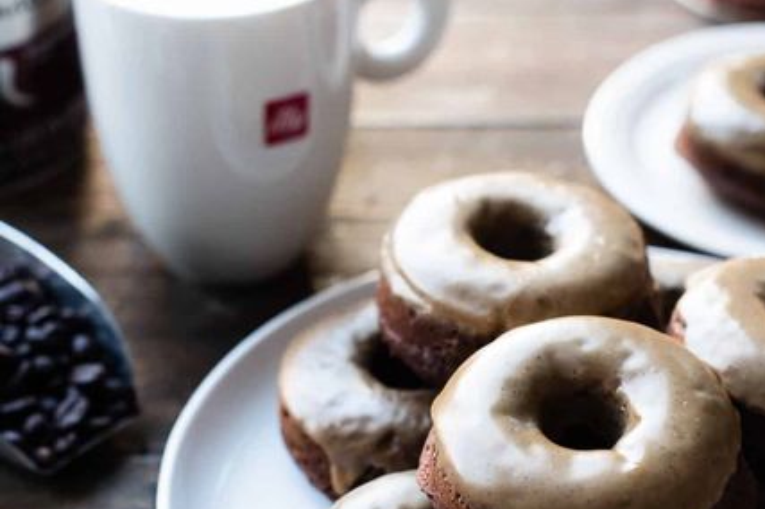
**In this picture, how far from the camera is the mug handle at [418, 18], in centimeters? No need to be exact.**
75 cm

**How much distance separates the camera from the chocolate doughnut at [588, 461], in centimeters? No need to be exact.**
55 cm

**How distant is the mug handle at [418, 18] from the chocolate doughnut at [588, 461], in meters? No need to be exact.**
0.24 m

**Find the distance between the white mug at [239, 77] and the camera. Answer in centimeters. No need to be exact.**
67 cm

